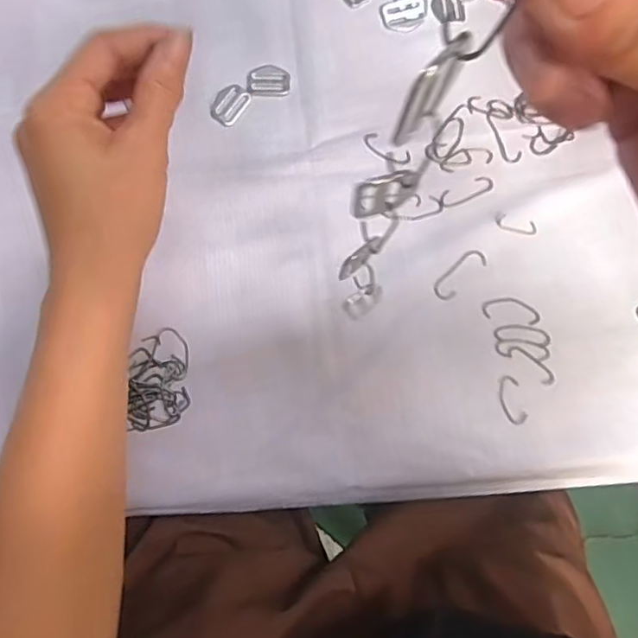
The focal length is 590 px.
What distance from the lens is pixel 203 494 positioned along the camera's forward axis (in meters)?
0.393

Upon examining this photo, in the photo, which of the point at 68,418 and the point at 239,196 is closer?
the point at 68,418

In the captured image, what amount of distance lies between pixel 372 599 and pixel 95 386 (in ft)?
1.019

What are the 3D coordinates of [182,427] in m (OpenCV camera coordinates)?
(-0.093, 0.073, 0.395)

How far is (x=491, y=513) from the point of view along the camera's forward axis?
1.917 feet

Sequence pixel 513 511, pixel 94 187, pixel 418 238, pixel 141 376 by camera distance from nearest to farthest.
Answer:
1. pixel 94 187
2. pixel 141 376
3. pixel 418 238
4. pixel 513 511

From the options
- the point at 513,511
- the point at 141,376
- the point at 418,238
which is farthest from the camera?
the point at 513,511

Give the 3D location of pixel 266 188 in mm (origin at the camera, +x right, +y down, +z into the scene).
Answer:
(-40, -98, 432)

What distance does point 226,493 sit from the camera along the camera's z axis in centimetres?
39.6

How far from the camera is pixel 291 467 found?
0.403 meters

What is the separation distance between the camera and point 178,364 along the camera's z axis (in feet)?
1.311

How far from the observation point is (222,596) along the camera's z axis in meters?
0.429

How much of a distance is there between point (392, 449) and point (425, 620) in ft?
0.326

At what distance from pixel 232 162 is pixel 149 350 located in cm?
15.3

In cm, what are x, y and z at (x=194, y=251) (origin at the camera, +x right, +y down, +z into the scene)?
(-9.0, -4.9, 41.3)

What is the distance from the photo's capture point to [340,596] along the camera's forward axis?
453 millimetres

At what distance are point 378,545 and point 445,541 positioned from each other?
61 mm

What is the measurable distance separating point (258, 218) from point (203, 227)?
41mm

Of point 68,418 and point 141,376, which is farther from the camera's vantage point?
point 141,376

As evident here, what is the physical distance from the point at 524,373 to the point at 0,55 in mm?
458

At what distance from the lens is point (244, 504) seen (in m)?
0.402

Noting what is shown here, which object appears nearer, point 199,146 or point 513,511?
point 199,146

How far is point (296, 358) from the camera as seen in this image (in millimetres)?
413
